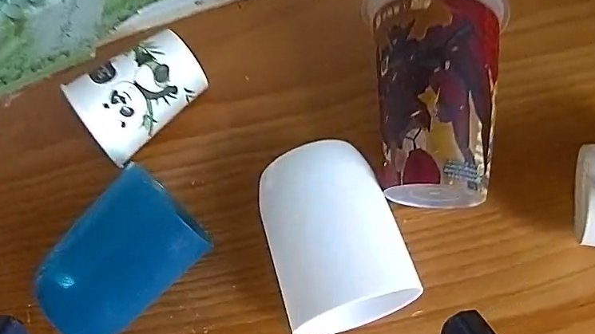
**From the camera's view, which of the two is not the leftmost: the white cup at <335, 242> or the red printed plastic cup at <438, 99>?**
The red printed plastic cup

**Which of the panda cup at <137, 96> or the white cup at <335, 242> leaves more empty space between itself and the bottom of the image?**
The panda cup

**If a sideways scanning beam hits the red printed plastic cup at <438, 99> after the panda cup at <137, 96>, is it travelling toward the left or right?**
Right

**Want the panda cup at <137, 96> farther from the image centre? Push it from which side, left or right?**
Right

